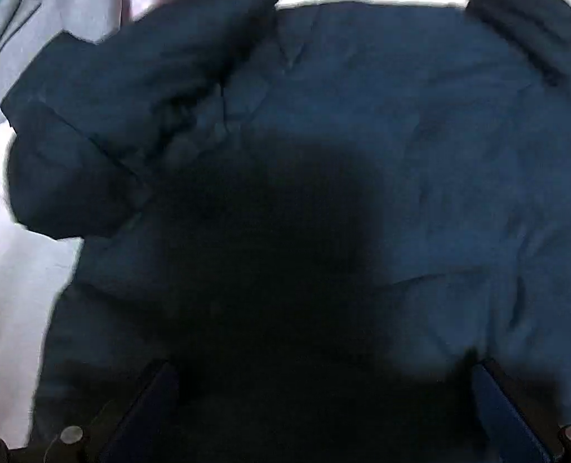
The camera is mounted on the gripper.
(1) Need depth of the surface at (153, 253) from the camera. (in inches)
Solution: roughly 4.8 inches
(2) At what distance from the camera does the surface at (465, 310) appear? (in inches)
Solution: roughly 3.9 inches
(3) Camera-to-surface at (249, 216) range? (in inches)
Solution: roughly 4.9 inches
(4) how far away is the surface at (445, 448) from the camera in this shot
(in inches)
Solution: roughly 3.2 inches
(5) Can you estimate how far the surface at (249, 216) is from the surface at (153, 253)? (in inches)
Solution: roughly 1.5 inches
(6) Work out how far the surface at (555, 212) is from the camera's viewpoint. (in inches)
Solution: roughly 4.3 inches
(7) If I'm looking through this camera, how far away is the surface at (201, 402)? (in inches)
Solution: roughly 3.8 inches
(8) Estimate the distance from the camera to the surface at (460, 411). (in inches)
Solution: roughly 3.4 inches
